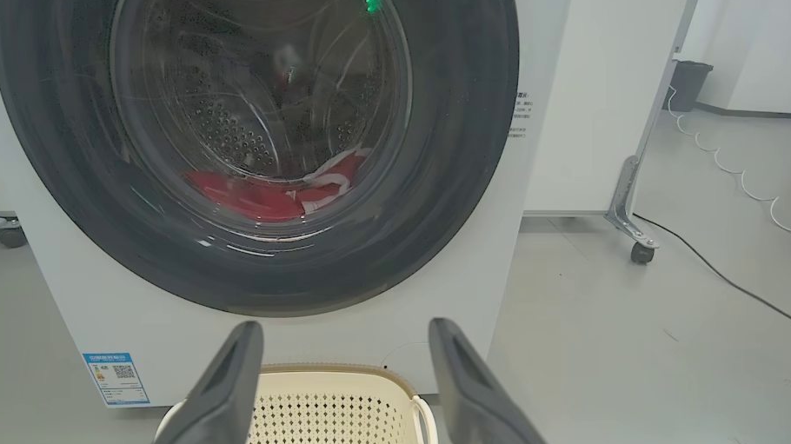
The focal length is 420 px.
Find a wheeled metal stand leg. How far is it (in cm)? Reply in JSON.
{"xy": [618, 216], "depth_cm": 109.3}
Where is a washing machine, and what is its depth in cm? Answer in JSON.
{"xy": [258, 112], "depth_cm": 47.9}
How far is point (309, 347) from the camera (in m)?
0.550
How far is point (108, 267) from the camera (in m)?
0.472
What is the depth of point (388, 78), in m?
0.409
